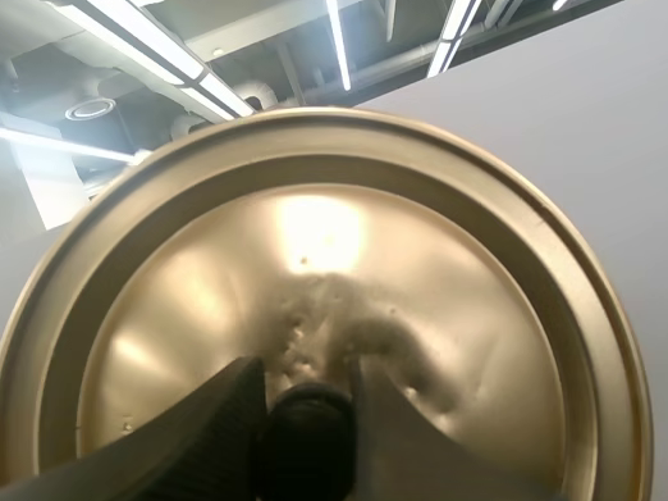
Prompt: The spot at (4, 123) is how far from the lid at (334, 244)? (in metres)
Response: 3.91 meters

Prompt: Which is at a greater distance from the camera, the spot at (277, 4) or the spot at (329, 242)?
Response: The spot at (277, 4)

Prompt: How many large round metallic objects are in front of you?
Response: There is one large round metallic object.

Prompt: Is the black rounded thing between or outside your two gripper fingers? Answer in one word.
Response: Between

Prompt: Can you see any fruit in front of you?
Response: No, there is no fruit in view.

